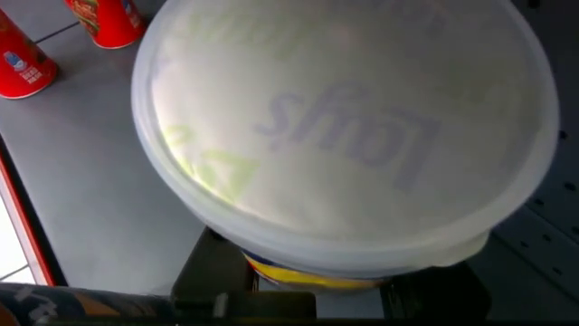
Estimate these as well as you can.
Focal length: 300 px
- the point at (156, 205) depth (from camera): 264 mm.
- the point at (48, 151) depth (from camera): 295 mm.
- nearer the camera, the point at (343, 306) or the point at (22, 238): The point at (343, 306).
- the point at (89, 163) depth: 287 mm.
- viewer distance to the point at (122, 244): 247 mm.
- sensor-to-point at (78, 251) distance: 245 mm.
